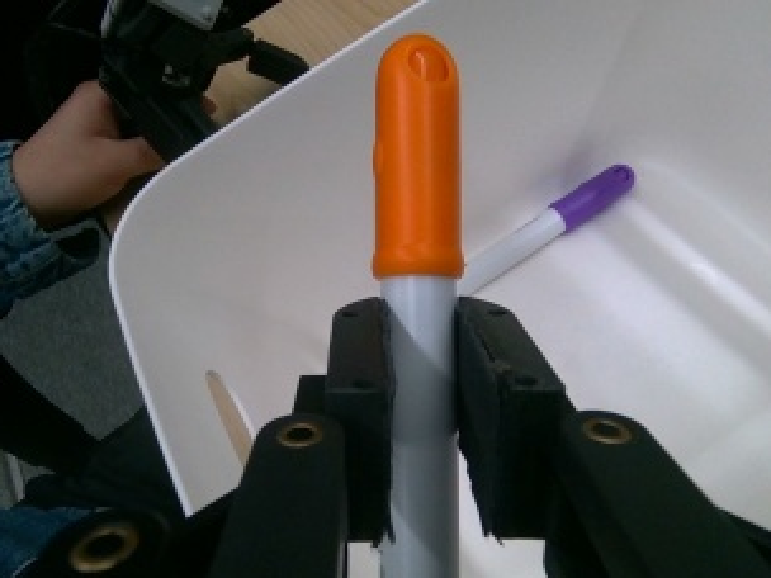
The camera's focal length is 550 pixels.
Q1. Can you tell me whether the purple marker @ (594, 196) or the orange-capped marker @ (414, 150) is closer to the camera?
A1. the orange-capped marker

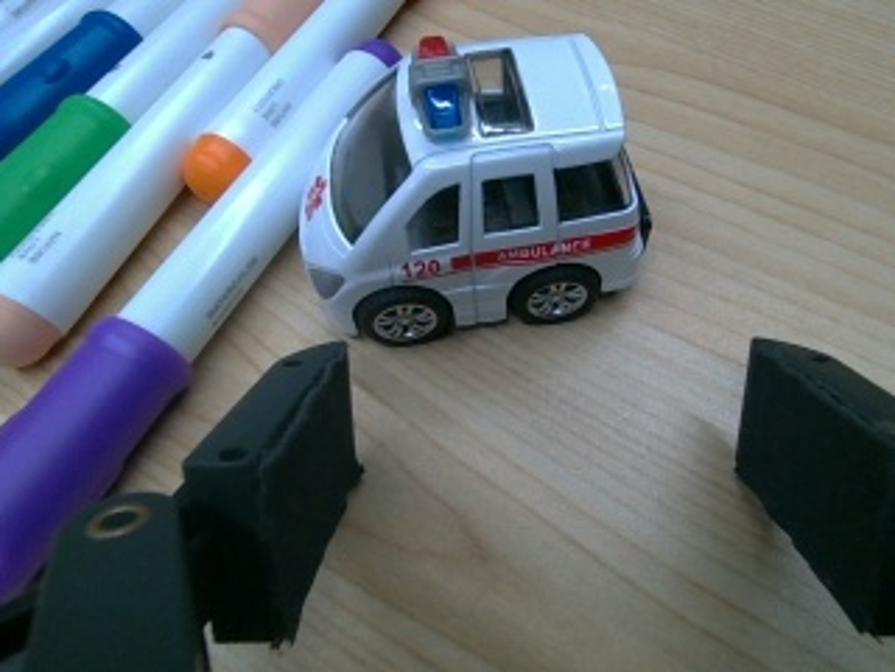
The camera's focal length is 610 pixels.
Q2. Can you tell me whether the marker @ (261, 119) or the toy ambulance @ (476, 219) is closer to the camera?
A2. the toy ambulance

